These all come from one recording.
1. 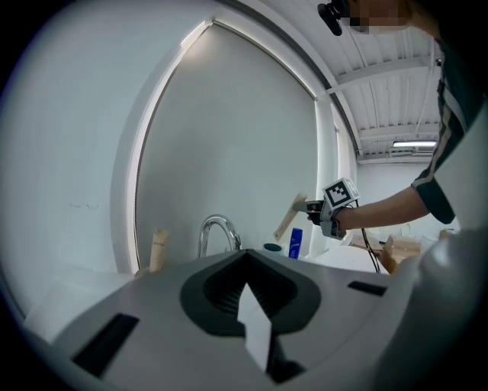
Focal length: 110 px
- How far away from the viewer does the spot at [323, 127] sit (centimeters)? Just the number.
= 113.6
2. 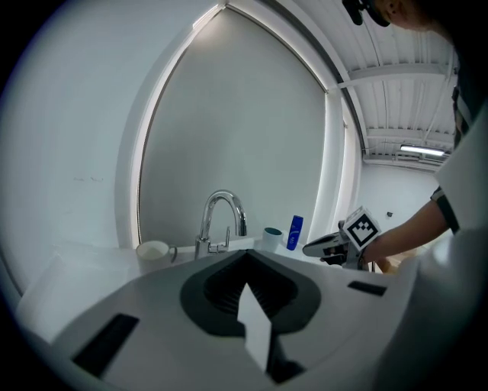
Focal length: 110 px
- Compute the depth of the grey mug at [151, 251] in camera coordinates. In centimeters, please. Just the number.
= 21.4
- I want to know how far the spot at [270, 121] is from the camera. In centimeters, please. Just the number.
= 61.3
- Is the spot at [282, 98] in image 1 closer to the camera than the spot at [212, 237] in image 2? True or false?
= False
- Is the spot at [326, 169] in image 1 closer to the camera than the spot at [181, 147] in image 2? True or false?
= False
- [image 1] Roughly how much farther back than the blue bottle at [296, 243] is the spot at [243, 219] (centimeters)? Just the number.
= 10.5
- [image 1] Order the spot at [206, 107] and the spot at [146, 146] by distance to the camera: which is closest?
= spot at [146, 146]
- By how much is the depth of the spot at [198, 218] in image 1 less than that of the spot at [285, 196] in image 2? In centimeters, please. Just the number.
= 33.3
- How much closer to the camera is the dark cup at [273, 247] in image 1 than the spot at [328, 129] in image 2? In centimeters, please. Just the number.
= 63.3
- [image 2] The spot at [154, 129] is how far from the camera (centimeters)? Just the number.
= 32.4
